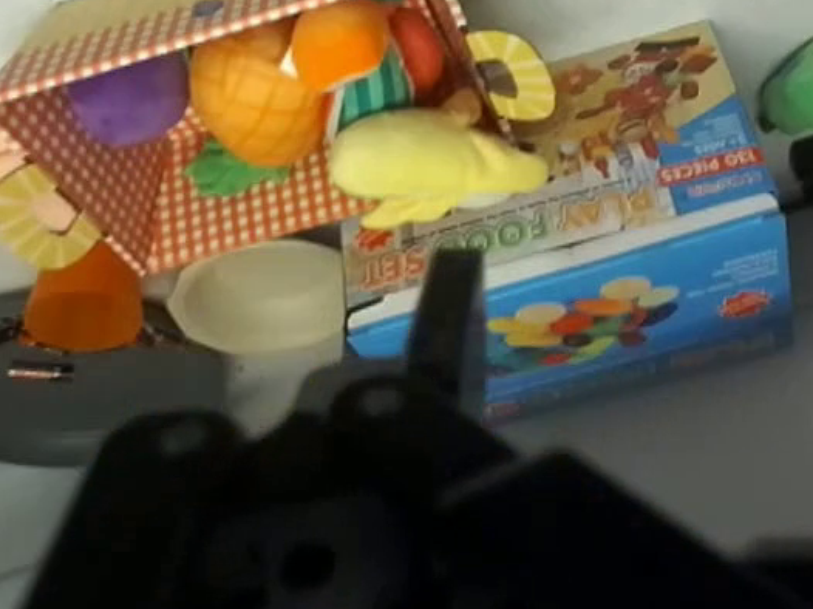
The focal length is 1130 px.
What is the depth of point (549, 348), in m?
0.77
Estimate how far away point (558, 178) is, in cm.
74.1
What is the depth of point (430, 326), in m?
0.13
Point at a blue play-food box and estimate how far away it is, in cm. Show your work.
Position in the image: (636, 303)
Edges: (351, 288), (771, 178)
Span in the image = √((771 - 351)² + (288 - 178)²) = 434 px
Actual span ≈ 27.5 cm
Depth = focal length × actual span / span in the image = 1130 × 27.5 / 434 = 71.6 cm
